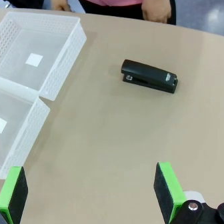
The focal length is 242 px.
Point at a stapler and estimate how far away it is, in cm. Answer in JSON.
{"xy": [149, 74], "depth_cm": 46.8}
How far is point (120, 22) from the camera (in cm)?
60.6
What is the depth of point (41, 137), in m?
0.566
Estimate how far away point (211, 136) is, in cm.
41.8
